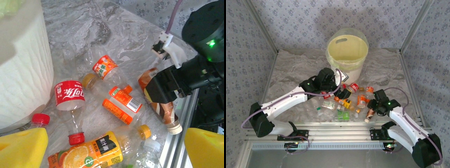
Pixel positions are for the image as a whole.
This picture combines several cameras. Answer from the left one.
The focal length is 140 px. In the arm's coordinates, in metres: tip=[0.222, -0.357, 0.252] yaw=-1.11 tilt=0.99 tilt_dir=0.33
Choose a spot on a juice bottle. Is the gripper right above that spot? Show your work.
Juice bottle: at (87, 152)
Spot straight below the gripper: (96, 153)
Offset right in the picture ≈ -0.015 m
Offset up in the picture ≈ 0.001 m
Picture right, in the arm's axes = (cos(yaw), sin(yaw)) = (cos(-1.11), sin(-1.11)) = (0.445, -0.896)
Picture up, in the arm's axes = (-sin(yaw), cos(yaw)) = (0.896, 0.445)
Move = offset right * picture right + offset up * picture up = -0.015 * (0.445, -0.896) + 0.001 * (0.896, 0.445) = (-0.006, 0.014) m
Target = tip + move = (0.222, -0.357) + (-0.006, 0.014) = (0.216, -0.343) m
Length of the move = sqrt((-0.006)^2 + 0.014^2) = 0.015 m
Lined up (within 0.02 m)? 0.015 < 0.02, so yes
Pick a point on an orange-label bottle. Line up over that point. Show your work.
Orange-label bottle: at (120, 105)
Spot straight below the gripper: (96, 153)
Offset right in the picture ≈ 0.046 m
Offset up in the picture ≈ 0.093 m
Picture right, in the arm's axes = (cos(yaw), sin(yaw)) = (cos(-1.11), sin(-1.11)) = (0.445, -0.896)
Picture up, in the arm's axes = (-sin(yaw), cos(yaw)) = (0.896, 0.445)
Move = offset right * picture right + offset up * picture up = 0.046 * (0.445, -0.896) + 0.093 * (0.896, 0.445) = (0.104, 0.000) m
Target = tip + move = (0.222, -0.357) + (0.104, 0.000) = (0.326, -0.357) m
Length of the move = sqrt(0.104^2 + 0.000^2) = 0.104 m
Lined up before moving (within 0.02 m)? 0.104 >= 0.02, so no
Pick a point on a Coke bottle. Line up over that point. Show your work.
Coke bottle: at (70, 95)
Spot straight below the gripper: (96, 153)
Offset right in the picture ≈ -0.060 m
Offset up in the picture ≈ 0.106 m
Picture right, in the arm's axes = (cos(yaw), sin(yaw)) = (cos(-1.11), sin(-1.11)) = (0.445, -0.896)
Picture up, in the arm's axes = (-sin(yaw), cos(yaw)) = (0.896, 0.445)
Move = offset right * picture right + offset up * picture up = -0.060 * (0.445, -0.896) + 0.106 * (0.896, 0.445) = (0.068, 0.101) m
Target = tip + move = (0.222, -0.357) + (0.068, 0.101) = (0.290, -0.256) m
Length of the move = sqrt(0.068^2 + 0.101^2) = 0.122 m
Lined up before moving (within 0.02 m)? 0.122 >= 0.02, so no
